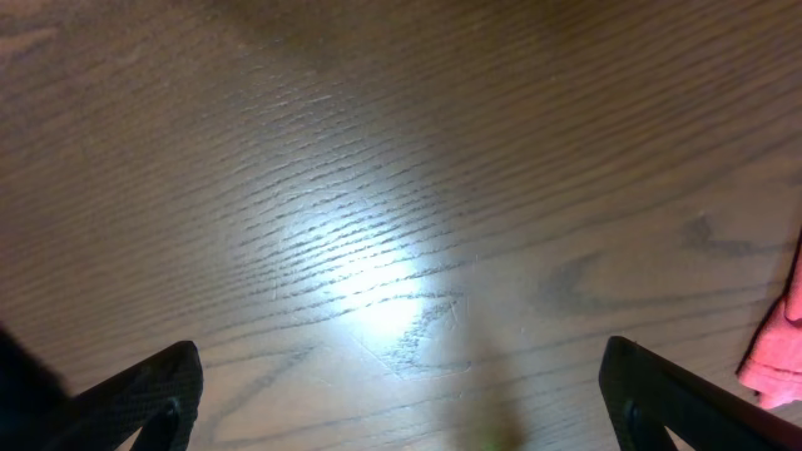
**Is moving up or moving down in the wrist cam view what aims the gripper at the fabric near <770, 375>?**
Down

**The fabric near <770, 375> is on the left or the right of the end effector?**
Right

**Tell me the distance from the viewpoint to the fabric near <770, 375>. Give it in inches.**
10 in

